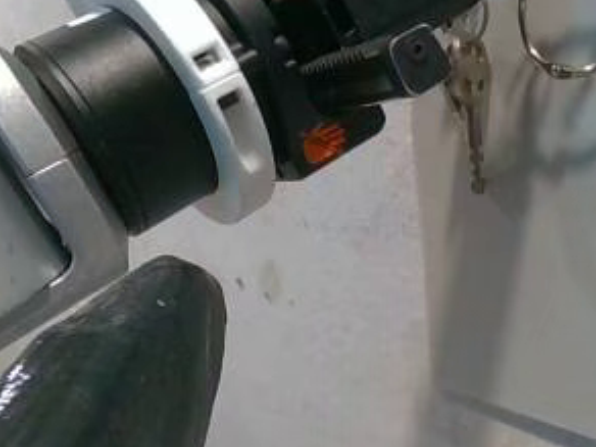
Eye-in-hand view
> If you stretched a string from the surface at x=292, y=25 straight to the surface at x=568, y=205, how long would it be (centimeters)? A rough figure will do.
12 cm
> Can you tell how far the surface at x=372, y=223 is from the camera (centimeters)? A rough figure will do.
39 cm
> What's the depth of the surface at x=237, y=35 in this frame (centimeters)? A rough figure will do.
19 cm
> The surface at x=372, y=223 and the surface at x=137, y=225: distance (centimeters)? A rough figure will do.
21 cm
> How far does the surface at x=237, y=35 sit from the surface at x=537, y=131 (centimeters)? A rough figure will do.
12 cm
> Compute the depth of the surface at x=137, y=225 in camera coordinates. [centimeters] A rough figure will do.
19 cm
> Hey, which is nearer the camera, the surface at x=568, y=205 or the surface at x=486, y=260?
the surface at x=568, y=205
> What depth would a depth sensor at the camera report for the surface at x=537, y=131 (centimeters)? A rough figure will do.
27 cm
